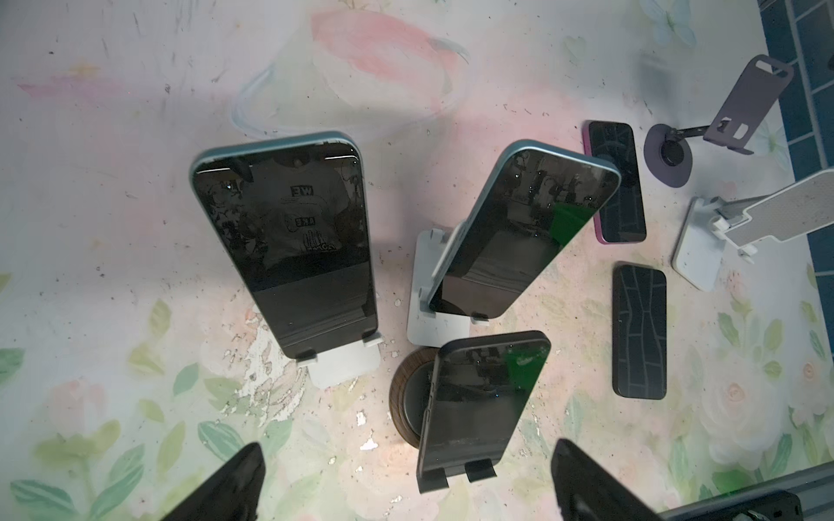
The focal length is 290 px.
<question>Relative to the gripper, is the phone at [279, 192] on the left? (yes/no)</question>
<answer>Yes</answer>
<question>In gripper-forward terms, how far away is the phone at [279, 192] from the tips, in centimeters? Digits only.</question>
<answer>7.3</answer>
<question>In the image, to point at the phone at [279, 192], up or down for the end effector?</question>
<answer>up</answer>
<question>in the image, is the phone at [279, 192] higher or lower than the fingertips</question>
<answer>Higher</answer>
